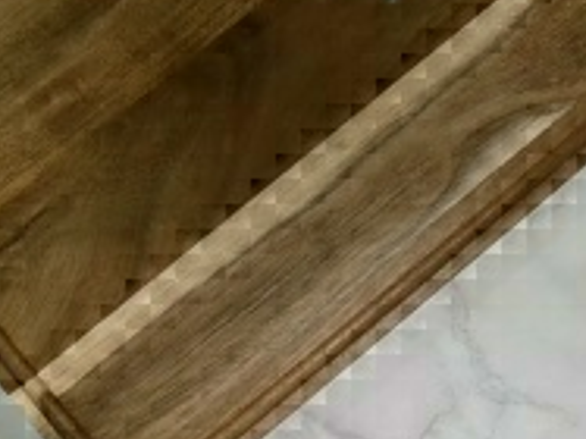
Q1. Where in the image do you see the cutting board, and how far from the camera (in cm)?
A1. (192, 164), 46.6 cm

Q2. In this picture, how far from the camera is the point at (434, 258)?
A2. about 45.8 cm

